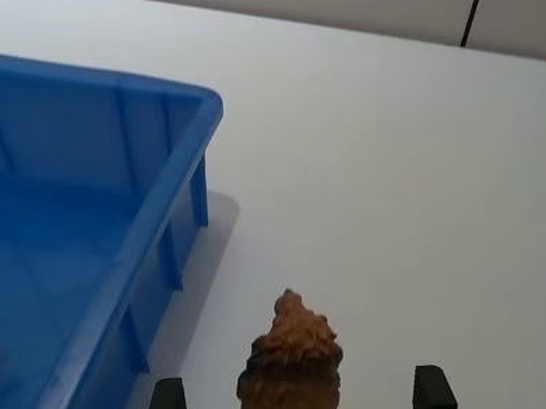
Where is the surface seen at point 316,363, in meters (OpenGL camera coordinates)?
(0.014, -0.050, -0.171)

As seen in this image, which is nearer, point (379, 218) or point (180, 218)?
point (180, 218)

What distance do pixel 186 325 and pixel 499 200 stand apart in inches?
8.04

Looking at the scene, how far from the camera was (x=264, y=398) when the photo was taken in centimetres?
16.9

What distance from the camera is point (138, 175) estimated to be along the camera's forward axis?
30.5cm

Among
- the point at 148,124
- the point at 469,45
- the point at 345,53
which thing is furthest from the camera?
the point at 469,45

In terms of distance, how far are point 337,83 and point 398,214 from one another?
0.14 metres

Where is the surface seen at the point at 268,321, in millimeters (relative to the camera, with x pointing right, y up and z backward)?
(-2, -56, -260)

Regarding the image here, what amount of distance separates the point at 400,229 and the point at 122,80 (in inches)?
6.62

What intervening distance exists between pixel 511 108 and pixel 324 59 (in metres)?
0.15

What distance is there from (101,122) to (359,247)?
0.495ft

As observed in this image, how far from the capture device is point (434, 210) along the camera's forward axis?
32.5 centimetres

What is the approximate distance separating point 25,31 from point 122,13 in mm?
79

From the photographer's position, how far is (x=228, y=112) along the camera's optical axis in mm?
387

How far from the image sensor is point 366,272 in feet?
0.94

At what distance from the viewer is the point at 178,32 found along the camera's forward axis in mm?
464

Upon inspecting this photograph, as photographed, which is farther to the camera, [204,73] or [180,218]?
[204,73]

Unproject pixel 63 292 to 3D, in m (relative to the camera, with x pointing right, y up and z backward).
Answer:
(-0.100, -0.042, -0.262)

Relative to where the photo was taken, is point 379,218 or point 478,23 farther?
point 478,23

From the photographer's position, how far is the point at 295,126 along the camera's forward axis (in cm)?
37.8

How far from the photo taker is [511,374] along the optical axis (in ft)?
0.80

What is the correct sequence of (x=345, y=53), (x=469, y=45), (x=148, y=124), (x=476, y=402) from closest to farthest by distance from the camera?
1. (x=476, y=402)
2. (x=148, y=124)
3. (x=345, y=53)
4. (x=469, y=45)

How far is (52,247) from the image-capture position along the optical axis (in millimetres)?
281
